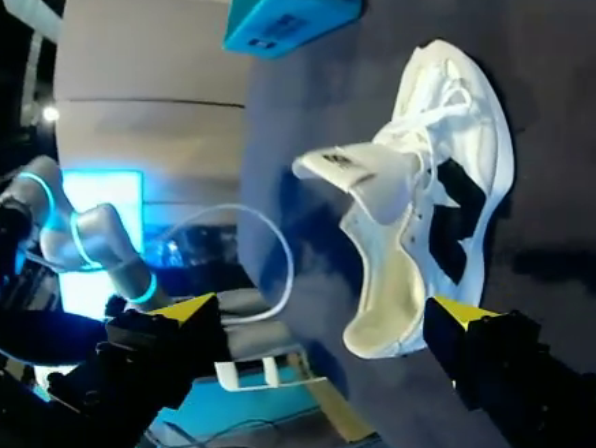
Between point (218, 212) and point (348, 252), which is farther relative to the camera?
point (218, 212)

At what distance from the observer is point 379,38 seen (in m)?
0.321

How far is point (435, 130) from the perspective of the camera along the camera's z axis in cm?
18.2

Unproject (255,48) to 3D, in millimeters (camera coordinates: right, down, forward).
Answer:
(-106, -397, 566)

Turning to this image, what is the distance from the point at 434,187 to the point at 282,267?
20.23 inches

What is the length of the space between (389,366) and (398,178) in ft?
1.000

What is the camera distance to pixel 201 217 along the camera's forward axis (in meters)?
2.127

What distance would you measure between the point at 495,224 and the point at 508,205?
0.071 ft

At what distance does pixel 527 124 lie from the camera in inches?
6.87

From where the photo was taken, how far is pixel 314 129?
494 mm

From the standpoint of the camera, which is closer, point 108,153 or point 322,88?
point 322,88

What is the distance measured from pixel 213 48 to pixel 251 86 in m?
1.016

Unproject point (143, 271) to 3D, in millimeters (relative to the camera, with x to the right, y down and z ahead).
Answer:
(-321, 104, 533)

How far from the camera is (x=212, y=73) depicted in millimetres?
1597

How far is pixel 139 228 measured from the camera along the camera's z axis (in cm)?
169.3

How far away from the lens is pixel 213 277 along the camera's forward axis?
2.314m

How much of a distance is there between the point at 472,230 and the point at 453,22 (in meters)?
0.221

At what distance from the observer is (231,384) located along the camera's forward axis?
195.7 centimetres

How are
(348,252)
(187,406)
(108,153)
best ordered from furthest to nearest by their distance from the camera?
1. (187,406)
2. (108,153)
3. (348,252)

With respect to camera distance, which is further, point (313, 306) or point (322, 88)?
point (313, 306)

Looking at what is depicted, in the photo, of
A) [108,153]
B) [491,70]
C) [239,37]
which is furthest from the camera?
[108,153]

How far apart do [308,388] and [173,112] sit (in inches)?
98.25

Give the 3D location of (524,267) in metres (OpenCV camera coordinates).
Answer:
(0.193, 0.043, 0.190)
